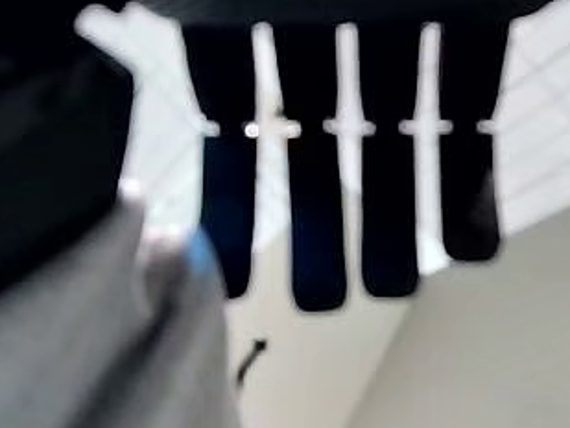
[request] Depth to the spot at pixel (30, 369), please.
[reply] About 7.4 cm from the camera.
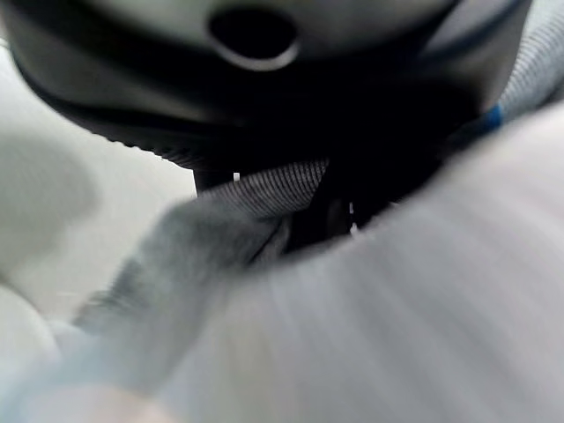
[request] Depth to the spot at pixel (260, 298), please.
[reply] About 6.9 cm from the camera.
